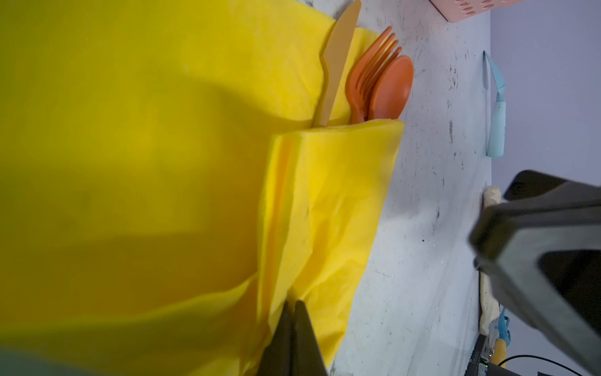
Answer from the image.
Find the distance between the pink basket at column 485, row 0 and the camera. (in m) About 0.237m.
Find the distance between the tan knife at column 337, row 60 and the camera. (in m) About 0.112m.
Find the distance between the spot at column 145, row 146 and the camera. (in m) About 0.061m.
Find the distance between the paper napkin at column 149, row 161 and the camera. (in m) About 0.061m.
